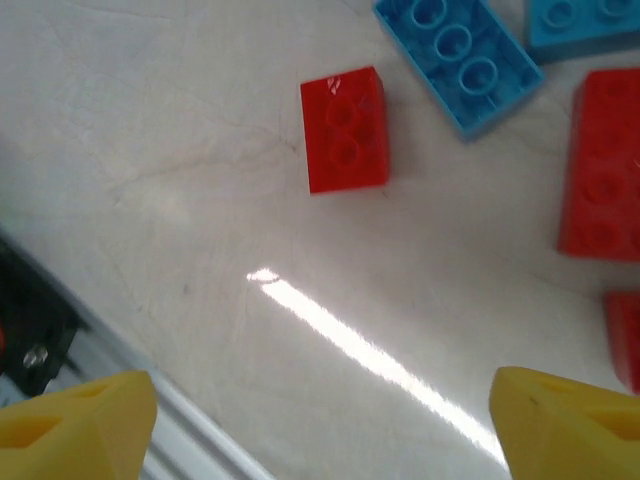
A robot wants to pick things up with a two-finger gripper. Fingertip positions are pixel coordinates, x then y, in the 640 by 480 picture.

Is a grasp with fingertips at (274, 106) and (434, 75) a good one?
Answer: No

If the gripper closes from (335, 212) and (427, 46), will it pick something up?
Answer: No

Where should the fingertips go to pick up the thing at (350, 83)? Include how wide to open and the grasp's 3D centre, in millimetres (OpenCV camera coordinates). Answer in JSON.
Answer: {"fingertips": [[297, 151], [415, 130]], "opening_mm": 55, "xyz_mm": [17, -45, 176]}

